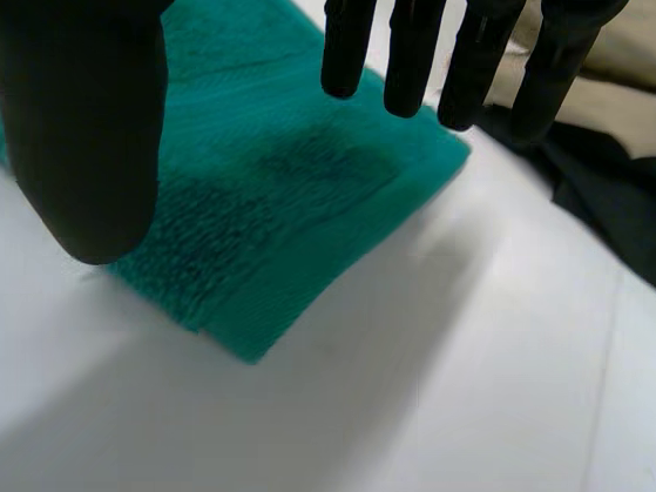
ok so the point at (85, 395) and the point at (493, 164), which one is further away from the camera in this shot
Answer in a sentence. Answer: Between the point at (85, 395) and the point at (493, 164), the greater distance from the camera belongs to the point at (493, 164).
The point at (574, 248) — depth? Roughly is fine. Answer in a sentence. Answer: From where the picture was taken, the point at (574, 248) is about 244 millimeters away.
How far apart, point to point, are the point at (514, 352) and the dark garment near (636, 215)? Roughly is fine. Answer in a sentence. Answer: The straight-line distance between the point at (514, 352) and the dark garment near (636, 215) is 137 millimeters.
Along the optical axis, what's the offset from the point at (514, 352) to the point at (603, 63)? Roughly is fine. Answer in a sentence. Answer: The front-to-back separation from the point at (514, 352) back to the point at (603, 63) is 70 millimeters.
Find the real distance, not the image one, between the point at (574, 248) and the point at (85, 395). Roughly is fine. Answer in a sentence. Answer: Between the point at (574, 248) and the point at (85, 395), the distance is 235 millimeters.
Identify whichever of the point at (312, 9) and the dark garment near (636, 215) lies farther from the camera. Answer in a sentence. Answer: Seen from the camera, of the point at (312, 9) and the dark garment near (636, 215) the further one is the point at (312, 9).
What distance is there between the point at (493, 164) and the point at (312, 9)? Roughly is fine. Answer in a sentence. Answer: The straight-line distance between the point at (493, 164) and the point at (312, 9) is 159 millimeters.
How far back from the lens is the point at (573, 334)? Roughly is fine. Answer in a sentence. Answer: From the viewpoint of this photo, the point at (573, 334) is 196 millimeters away.
